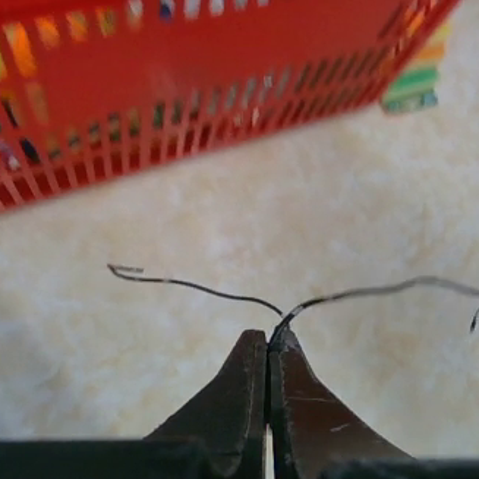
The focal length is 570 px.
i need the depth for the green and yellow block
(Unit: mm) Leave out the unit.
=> 584
